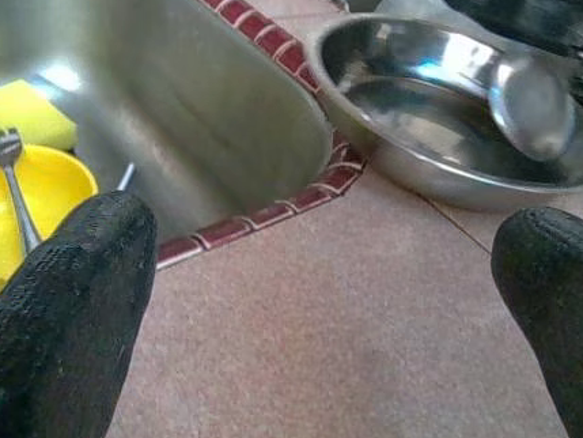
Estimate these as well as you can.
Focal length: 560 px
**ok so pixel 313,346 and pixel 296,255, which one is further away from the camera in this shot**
Pixel 296,255.

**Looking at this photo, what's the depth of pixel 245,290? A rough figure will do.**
171 millimetres.

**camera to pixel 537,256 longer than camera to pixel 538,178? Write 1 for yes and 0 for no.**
0

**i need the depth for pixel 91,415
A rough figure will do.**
75 millimetres.

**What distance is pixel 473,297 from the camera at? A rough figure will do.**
193 millimetres.

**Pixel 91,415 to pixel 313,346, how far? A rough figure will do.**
95 millimetres.

